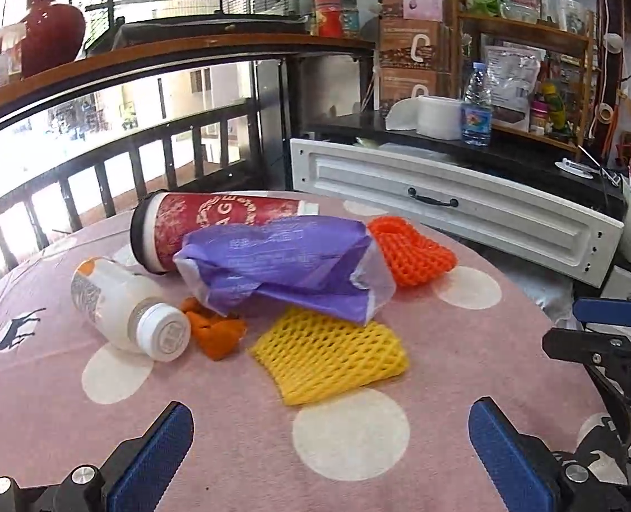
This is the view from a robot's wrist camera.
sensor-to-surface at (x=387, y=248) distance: 28.5 centimetres.
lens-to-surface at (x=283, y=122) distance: 136.9 centimetres.
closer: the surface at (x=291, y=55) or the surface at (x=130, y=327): The surface at (x=130, y=327).
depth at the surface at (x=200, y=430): 19.0 centimetres.
